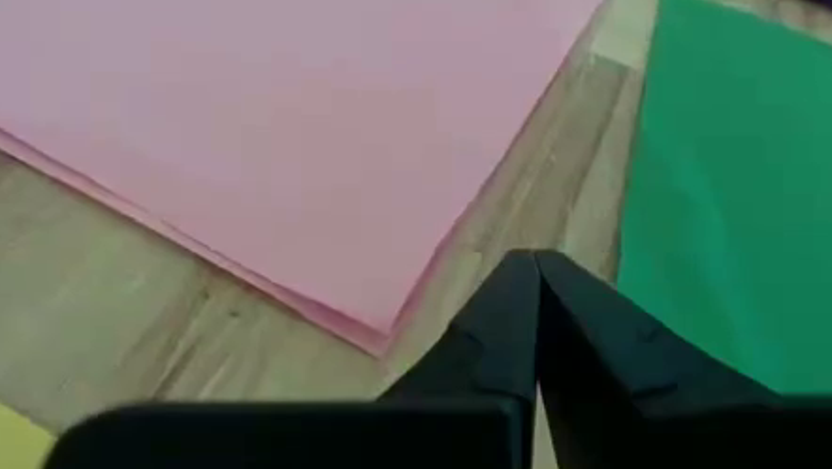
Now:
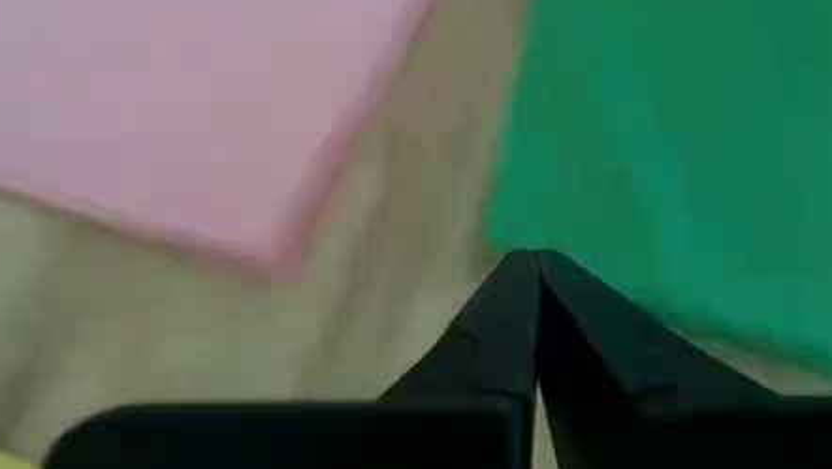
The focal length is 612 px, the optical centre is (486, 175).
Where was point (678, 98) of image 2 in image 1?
[750, 258]
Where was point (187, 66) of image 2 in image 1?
[331, 160]
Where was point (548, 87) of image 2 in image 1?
[638, 230]
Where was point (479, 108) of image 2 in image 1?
[577, 238]
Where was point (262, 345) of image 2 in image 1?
hidden
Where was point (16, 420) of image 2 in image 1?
hidden
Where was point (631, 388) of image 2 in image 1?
on the gripper
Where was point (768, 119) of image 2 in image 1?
[831, 290]
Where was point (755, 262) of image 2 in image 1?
hidden
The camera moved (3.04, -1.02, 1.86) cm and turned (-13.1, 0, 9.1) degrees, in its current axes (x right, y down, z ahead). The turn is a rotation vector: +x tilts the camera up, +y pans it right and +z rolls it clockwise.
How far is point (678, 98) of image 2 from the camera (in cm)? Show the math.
Match in image 1: (750, 258)
Lens distortion: small
With the camera's turn undone = (750, 258) rotated by (13.1, 0, -9.1) degrees = (749, 75)
Shift in x = 749 − 678 = 71 px
Pixels from centre = 749 − 486 = 263 px
Depth = (focal length × move right − pixels from centre × move ahead) ÷ shift = (612 × 3.04 − 263 × 1.86) ÷ 71 = (1860.48 − 489.18) ÷ 71 = 1371.3 ÷ 71 = 19.3 cm
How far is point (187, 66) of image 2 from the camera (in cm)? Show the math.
Match in image 1: (331, 160)
Lens distortion: small
With the camera's turn undone = (331, 160) rotated by (13.1, 0, -9.1) degrees = (315, 43)
Shift in x = 315 − 187 = 128 px
Pixels from centre = 315 − 486 = -171 px
Depth = (focal length × move right − pixels from centre × move ahead) ÷ shift = (612 × 3.04 − (-171) × 1.86) ÷ 128 = (1860.48 − (-318.06)) ÷ 128 = 2178.54 ÷ 128 = 17.0 cm
